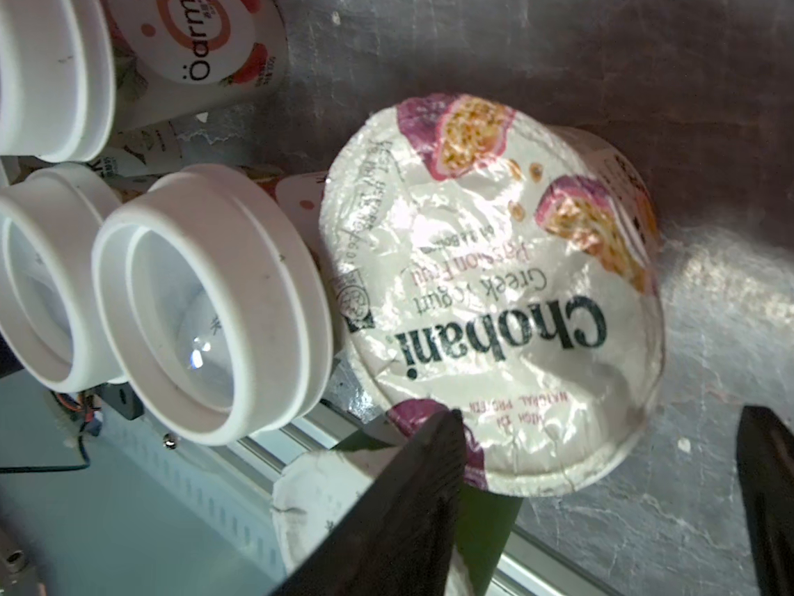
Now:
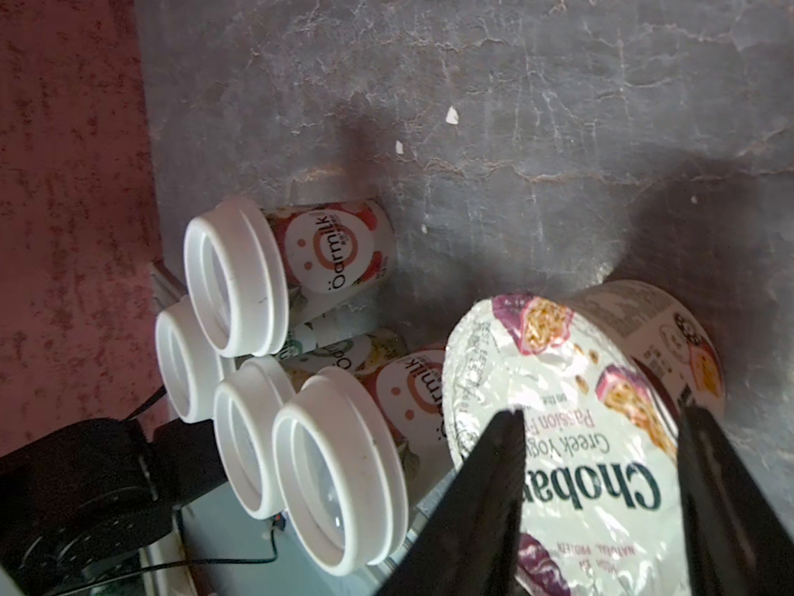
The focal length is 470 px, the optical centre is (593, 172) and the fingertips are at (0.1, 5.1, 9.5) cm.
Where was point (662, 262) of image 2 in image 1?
[701, 48]
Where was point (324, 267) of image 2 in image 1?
[176, 40]
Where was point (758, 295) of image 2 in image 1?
out of view
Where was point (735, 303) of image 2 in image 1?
[793, 97]
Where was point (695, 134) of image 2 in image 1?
out of view
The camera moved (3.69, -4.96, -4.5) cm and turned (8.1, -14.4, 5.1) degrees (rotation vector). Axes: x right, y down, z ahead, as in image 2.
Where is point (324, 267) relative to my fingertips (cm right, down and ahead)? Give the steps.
Same point in image 1: (176, 40)
Lens distortion: small, but non-square pixels can throw off triangulation
Depth by eye ≈ 23.4 cm
Right of the camera ≈ -13.4 cm
Down from the camera ≈ 4.4 cm
From the fingertips = (right, down, depth) - fingertips = (-13.4, 4.4, 23.4) - (0.1, 5.1, 9.5) = (-13.5, -0.7, 13.9) cm
Would the fingertips close on that exact spot? no
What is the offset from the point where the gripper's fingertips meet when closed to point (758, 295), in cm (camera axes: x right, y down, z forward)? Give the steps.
Same point in image 1: out of view, so can't triangulate
Depth by eye ≈ 15.3 cm
Right of the camera ≈ 5.4 cm
Down from the camera ≈ 3.8 cm
From the fingertips = (right, down, depth) - fingertips = (5.4, 3.8, 15.3) - (0.1, 5.1, 9.5) = (5.3, -1.3, 5.8) cm
Would the fingertips close on that exact spot? no
